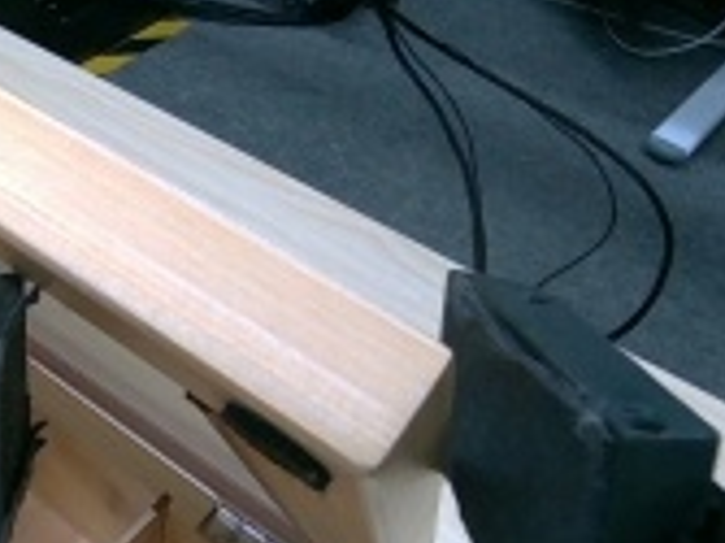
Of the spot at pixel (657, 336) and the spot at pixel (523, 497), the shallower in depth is the spot at pixel (523, 497).
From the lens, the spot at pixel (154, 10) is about 1.66 m away.
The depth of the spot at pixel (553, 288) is 1.38 m.
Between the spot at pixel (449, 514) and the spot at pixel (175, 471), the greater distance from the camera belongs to the spot at pixel (449, 514).
